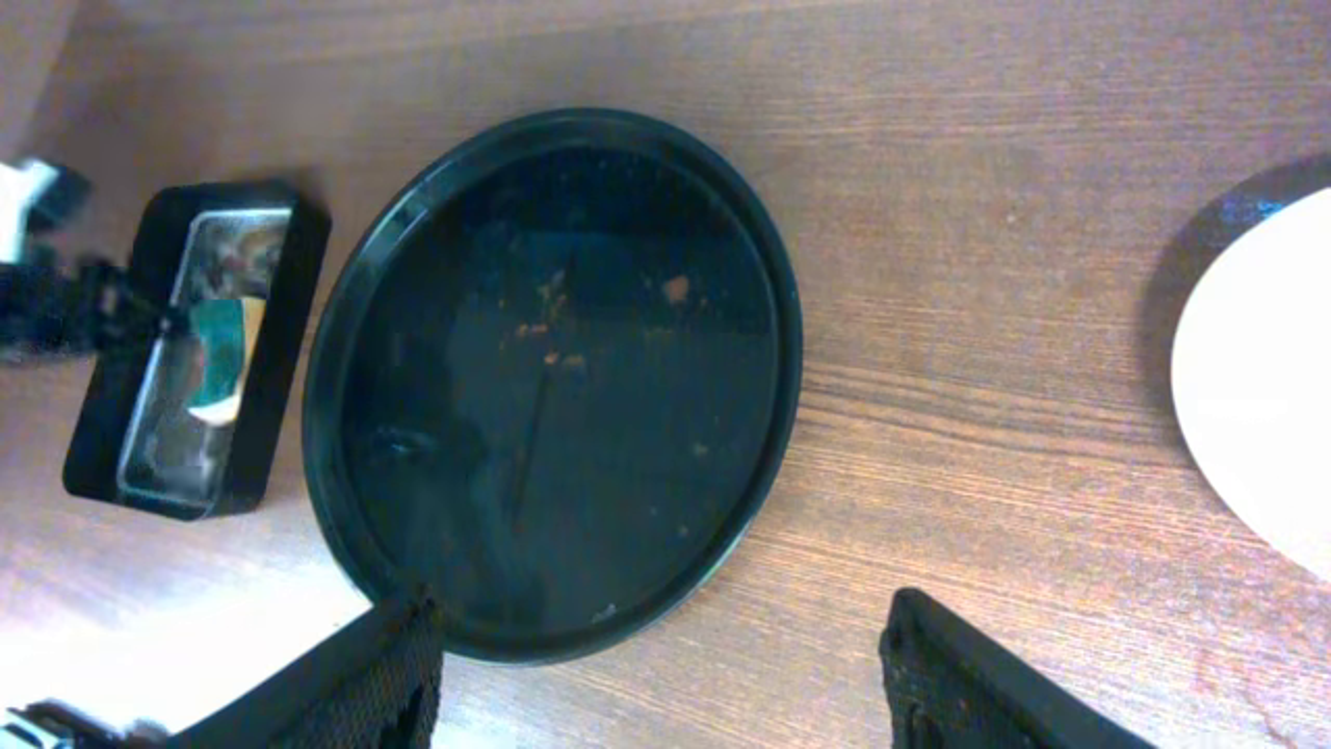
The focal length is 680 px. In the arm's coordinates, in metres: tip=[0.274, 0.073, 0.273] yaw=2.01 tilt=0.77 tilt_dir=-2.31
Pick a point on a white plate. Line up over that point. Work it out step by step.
White plate: pixel (1269, 396)
Going straight down, the gripper lands at: (851, 578)
Offset right in the picture: about 0.190 m
Offset up in the picture: about 0.082 m
Picture right, in the arm's axes = (cos(yaw), sin(yaw)) = (cos(2.01), sin(2.01)) = (-0.425, 0.905)
Picture up, in the arm's axes = (-sin(yaw), cos(yaw)) = (-0.905, -0.425)
Move = offset right * picture right + offset up * picture up = 0.190 * (-0.425, 0.905) + 0.082 * (-0.905, -0.425) = (-0.155, 0.137) m
Target = tip + move = (0.274, 0.073) + (-0.155, 0.137) = (0.119, 0.210) m
Length of the move = sqrt((-0.155)^2 + 0.137^2) = 0.207 m
Lined up to begin with (within 0.02 m)? 0.207 >= 0.02, so no
